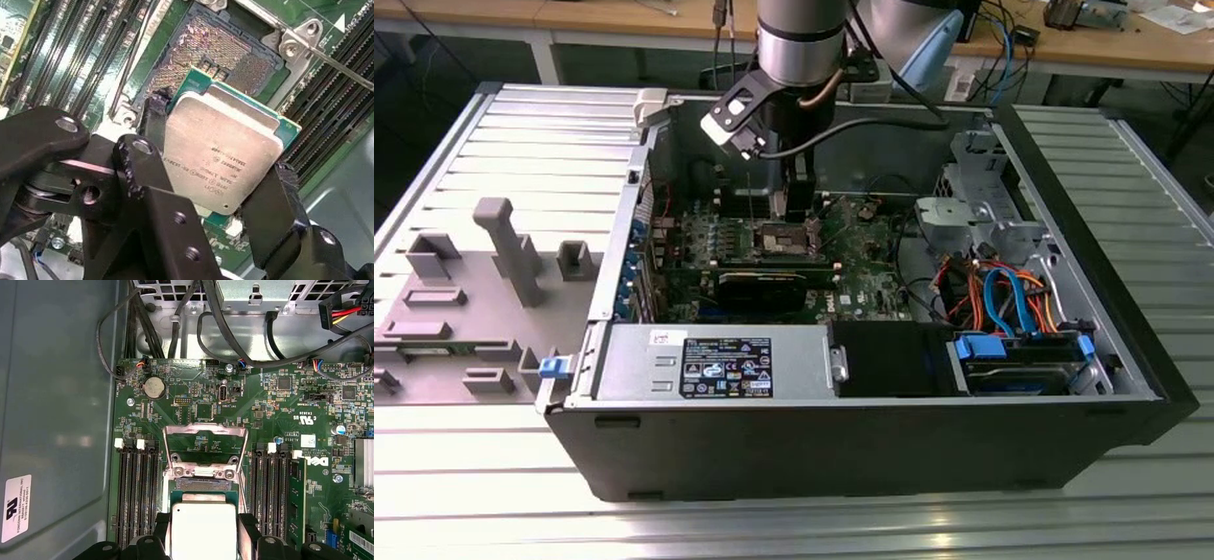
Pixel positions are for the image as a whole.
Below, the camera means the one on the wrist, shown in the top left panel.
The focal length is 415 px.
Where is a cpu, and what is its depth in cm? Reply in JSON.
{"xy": [217, 166], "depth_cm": 14.8}
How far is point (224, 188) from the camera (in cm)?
15.3
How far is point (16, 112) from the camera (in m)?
0.196
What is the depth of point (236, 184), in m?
0.153
